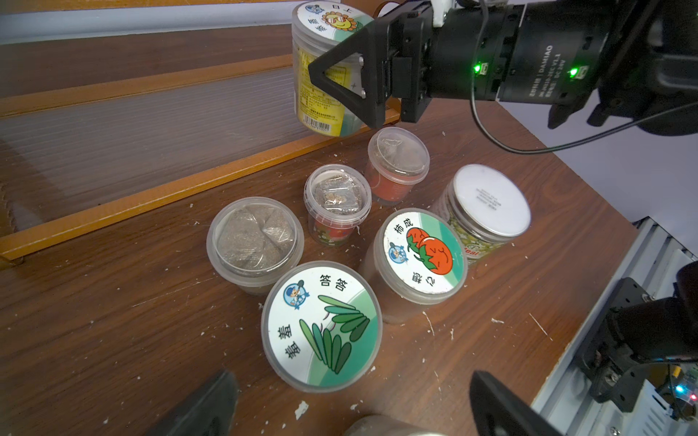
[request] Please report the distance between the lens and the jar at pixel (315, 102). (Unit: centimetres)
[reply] Its depth is about 26.1 cm.
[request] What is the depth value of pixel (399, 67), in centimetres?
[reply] Roughly 18.3 cm from the viewpoint.
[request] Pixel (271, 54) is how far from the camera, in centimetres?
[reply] 43.6 cm, roughly.
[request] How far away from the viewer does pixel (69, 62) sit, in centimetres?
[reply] 32.8 cm from the camera.
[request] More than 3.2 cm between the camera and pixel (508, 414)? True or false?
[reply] true
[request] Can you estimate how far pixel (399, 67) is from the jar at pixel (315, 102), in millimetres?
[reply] Around 108 mm, point to point.
